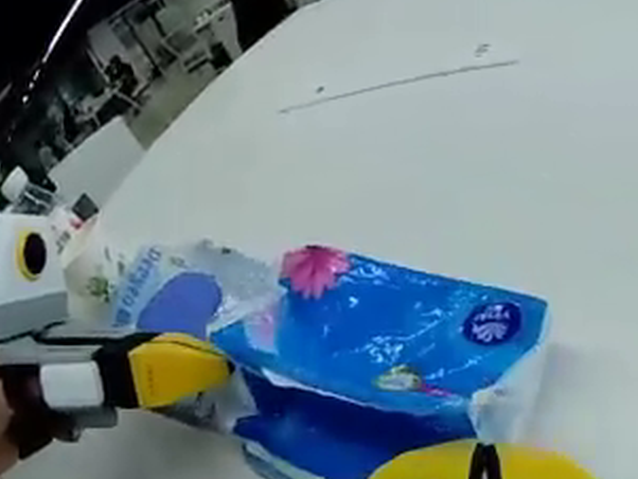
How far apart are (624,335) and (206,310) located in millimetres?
254

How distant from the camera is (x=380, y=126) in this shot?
0.361 m

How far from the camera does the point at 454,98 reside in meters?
0.329

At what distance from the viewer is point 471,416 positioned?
0.418ft

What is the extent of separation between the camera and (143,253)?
403mm

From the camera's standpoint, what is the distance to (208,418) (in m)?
0.241

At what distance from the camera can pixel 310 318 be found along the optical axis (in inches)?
7.42

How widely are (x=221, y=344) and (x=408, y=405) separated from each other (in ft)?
0.323

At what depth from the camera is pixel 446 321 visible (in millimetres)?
157

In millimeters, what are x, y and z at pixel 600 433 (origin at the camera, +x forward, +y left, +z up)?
(122, -93, -70)

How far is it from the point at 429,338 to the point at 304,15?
99.4cm

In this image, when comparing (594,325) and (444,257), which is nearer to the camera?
(594,325)

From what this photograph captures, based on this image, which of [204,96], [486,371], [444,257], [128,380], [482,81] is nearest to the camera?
[486,371]

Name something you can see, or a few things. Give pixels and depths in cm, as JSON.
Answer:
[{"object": "blue tissue pack", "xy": [386, 348], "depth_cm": 16.3}]

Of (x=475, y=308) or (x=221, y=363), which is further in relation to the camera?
(x=221, y=363)

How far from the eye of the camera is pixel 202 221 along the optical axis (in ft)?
1.427

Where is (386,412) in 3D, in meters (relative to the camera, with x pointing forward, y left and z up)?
(0.145, -0.021, -0.059)

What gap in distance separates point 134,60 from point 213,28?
1.424 metres
